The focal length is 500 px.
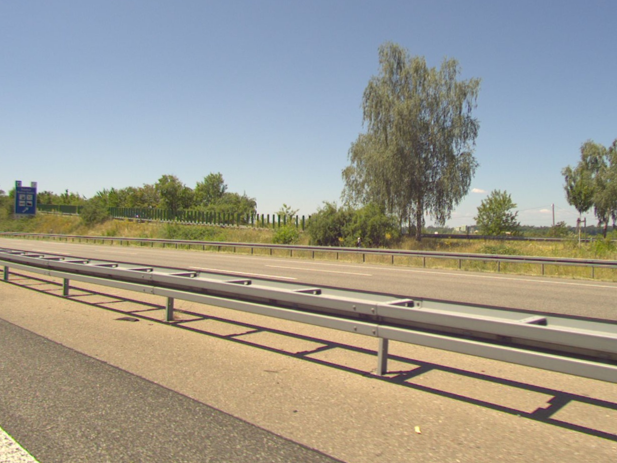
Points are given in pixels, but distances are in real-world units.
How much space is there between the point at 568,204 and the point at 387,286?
2308cm

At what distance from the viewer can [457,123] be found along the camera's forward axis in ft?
110

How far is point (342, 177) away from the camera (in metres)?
44.2

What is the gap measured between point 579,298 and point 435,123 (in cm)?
2353

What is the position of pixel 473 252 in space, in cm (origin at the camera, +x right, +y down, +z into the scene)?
(943, 119, 2800)

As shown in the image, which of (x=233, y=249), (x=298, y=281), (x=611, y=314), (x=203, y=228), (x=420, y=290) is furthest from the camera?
(x=203, y=228)

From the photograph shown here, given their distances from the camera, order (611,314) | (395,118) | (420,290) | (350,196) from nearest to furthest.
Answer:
1. (611,314)
2. (420,290)
3. (395,118)
4. (350,196)

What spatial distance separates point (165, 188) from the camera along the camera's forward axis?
68.1 metres

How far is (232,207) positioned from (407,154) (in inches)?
1311

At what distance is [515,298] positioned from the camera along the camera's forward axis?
12.0m

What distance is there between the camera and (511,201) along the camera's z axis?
41.1 metres

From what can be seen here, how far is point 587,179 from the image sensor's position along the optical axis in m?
38.6

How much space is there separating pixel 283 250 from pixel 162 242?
1524 centimetres

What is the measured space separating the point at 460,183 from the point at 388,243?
21.0 ft

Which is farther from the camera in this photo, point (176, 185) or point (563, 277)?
point (176, 185)

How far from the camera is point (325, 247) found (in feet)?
118

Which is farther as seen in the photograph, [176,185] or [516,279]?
[176,185]

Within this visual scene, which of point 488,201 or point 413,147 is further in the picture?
point 488,201

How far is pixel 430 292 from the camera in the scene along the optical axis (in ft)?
43.0

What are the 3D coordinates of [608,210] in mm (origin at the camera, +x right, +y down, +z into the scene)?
(23888, -1612, 38438)

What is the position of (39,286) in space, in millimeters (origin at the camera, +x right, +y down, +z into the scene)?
(-6373, 1252, 12345)

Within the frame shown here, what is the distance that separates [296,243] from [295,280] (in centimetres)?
2300

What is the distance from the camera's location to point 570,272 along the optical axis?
22.6 metres
